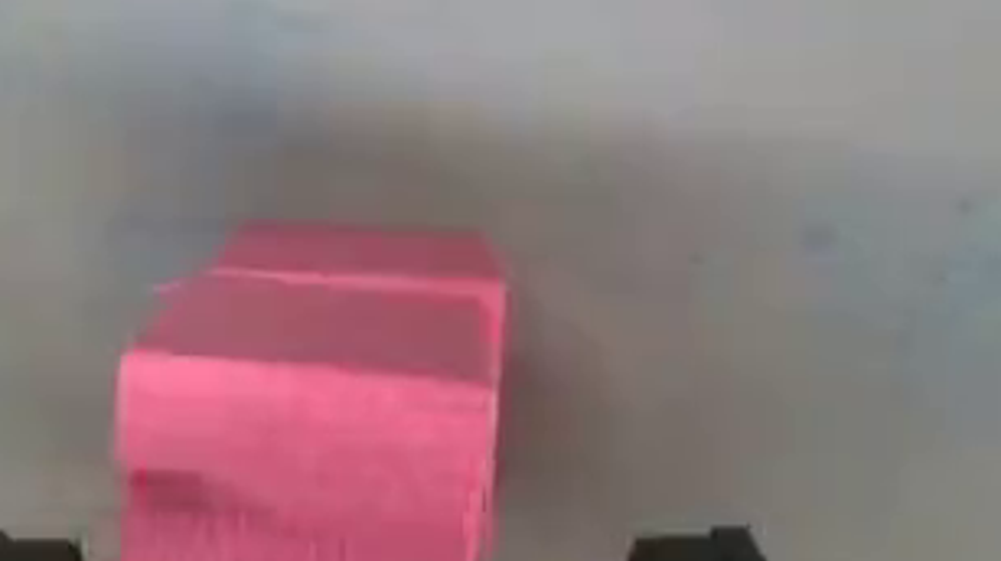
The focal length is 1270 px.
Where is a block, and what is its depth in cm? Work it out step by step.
Pixel: (311, 471)
Edge pixels: (119, 463), (490, 491)
Size in pixels = sqrt((490 - 119)**2 + (491 - 463)**2) = 372 px
Real size ~ 5.9 cm
Distance from the camera = focal length * real size / size in pixels = 1270 * 5.9 / 372 = 20.1 cm
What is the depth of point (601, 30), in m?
0.310
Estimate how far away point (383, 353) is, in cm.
21.2
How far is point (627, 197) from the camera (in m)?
0.315
